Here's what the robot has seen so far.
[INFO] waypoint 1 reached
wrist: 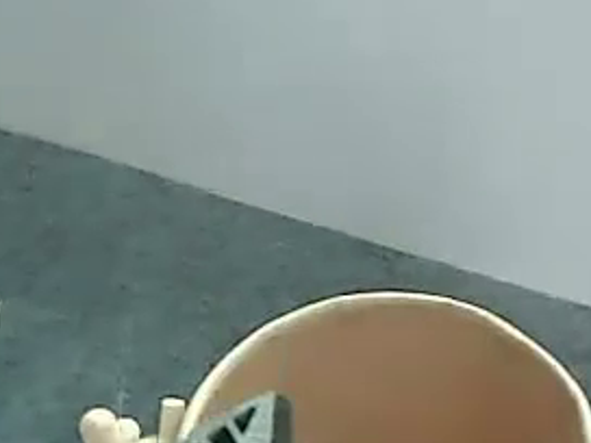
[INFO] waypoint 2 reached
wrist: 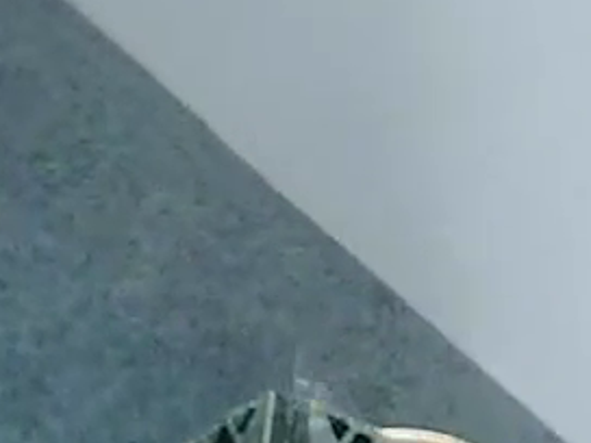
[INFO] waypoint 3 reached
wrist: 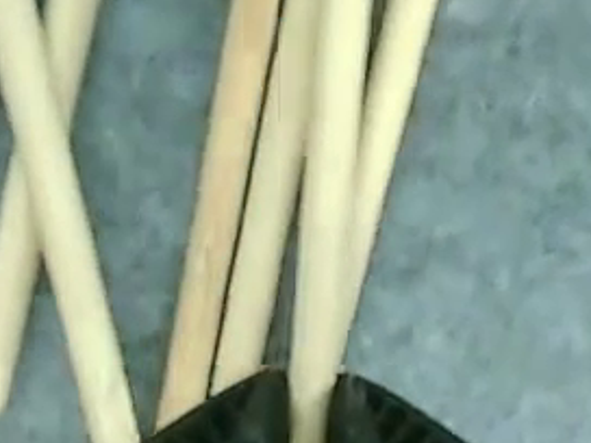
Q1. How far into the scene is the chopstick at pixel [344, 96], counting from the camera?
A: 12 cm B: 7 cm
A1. A

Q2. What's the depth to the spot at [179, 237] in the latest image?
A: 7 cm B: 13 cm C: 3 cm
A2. B

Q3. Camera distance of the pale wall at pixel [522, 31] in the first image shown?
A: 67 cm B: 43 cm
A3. B

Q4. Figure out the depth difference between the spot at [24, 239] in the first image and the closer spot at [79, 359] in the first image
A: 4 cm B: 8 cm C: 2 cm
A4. B

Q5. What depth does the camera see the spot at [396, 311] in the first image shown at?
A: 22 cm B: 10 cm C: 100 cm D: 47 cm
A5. A

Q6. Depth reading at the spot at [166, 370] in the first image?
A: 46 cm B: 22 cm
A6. A

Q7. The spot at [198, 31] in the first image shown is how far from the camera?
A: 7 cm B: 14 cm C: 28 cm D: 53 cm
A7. D

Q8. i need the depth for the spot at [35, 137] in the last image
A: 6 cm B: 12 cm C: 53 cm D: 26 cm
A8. B

